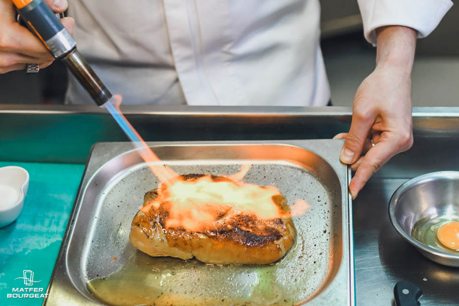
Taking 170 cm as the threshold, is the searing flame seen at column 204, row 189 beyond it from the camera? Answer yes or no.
no
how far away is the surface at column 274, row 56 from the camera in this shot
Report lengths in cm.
85.9
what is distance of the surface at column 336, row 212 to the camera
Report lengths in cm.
71.9
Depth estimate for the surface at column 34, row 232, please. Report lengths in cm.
76.7
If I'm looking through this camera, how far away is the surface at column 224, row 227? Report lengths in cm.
69.5
